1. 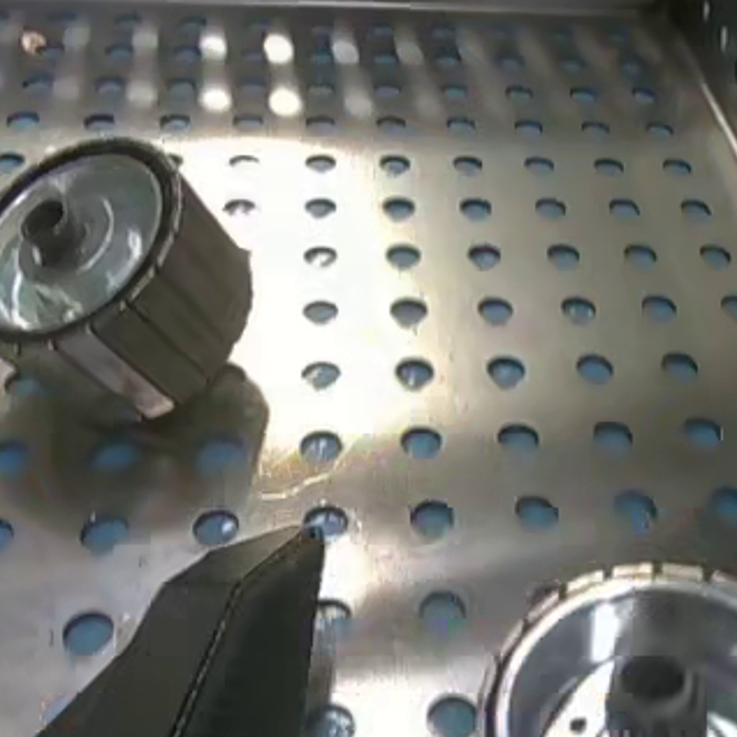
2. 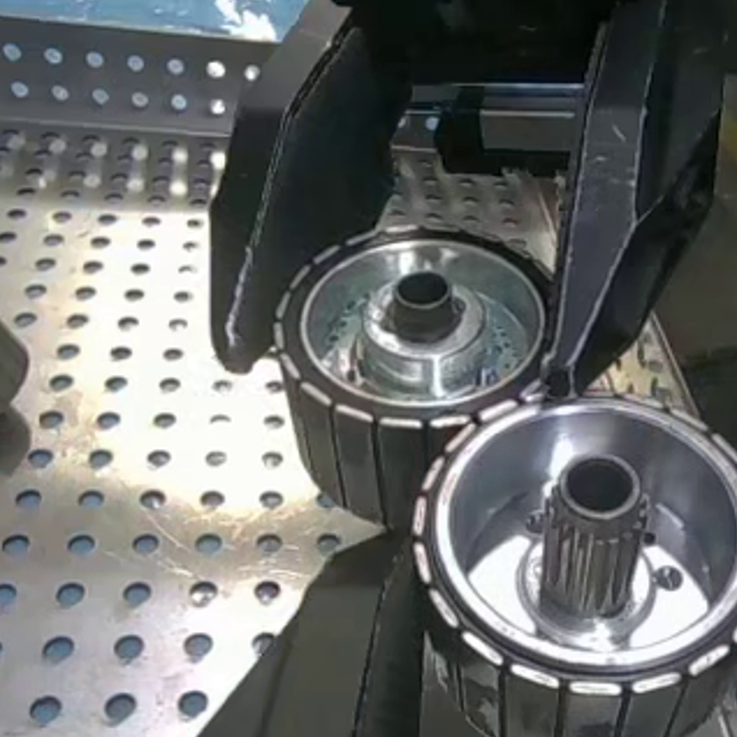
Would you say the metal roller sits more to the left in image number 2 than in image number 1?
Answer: no
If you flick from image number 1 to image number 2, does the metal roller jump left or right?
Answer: right
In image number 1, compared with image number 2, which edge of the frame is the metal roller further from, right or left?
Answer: right
